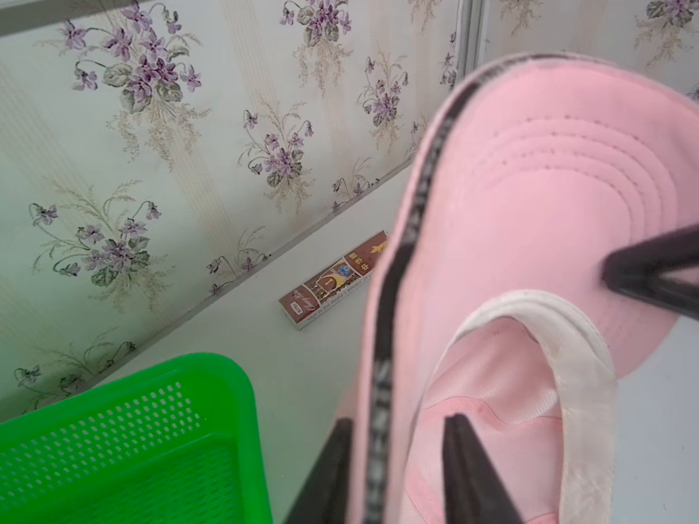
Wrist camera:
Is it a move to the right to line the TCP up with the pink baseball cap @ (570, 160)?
Yes.
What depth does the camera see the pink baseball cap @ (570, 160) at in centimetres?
11.6 cm.
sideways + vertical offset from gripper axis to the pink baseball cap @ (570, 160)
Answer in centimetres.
5.1 cm to the right, 5.0 cm up.
